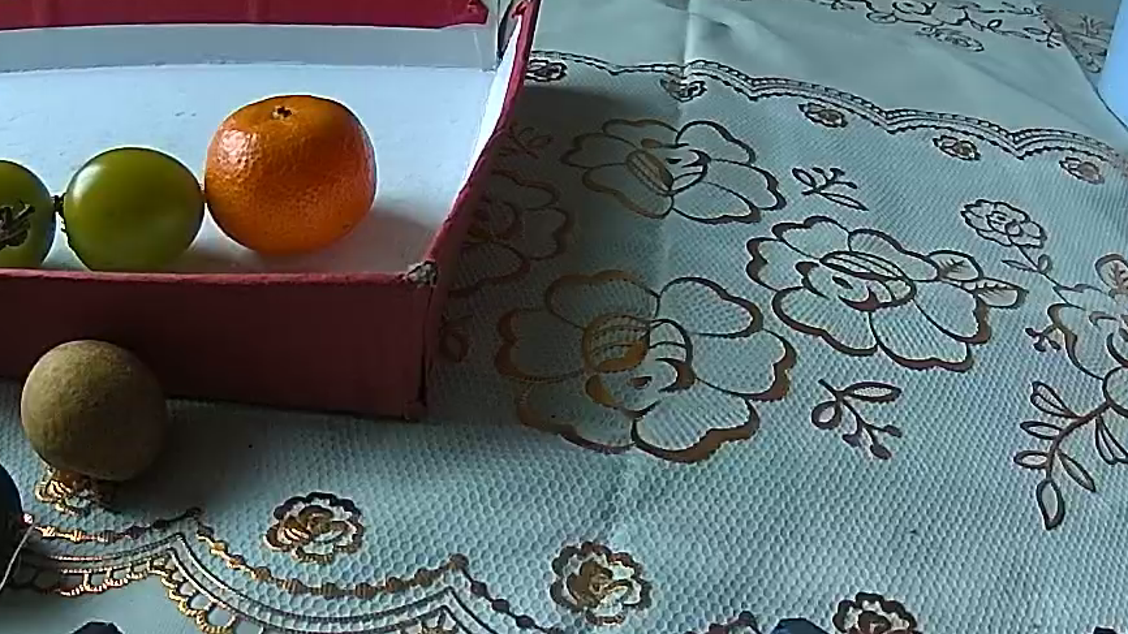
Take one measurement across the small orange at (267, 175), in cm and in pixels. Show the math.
Real size ≈ 4.2 cm
Endpoints: (205, 175), (375, 175)
Apparent size = 375 − 205 = 170 px
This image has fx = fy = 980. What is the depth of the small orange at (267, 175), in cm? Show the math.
Depth = focal length × real size ÷ apparent size = 980 × 4.2 ÷ 170 = 24.2 cm
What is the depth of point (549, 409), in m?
0.20
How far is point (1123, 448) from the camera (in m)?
0.19
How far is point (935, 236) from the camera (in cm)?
26.3
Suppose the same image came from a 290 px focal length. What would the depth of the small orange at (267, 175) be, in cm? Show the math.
Depth = focal length × real size ÷ apparent size = 290 × 4.2 ÷ 170 = 7.2 cm
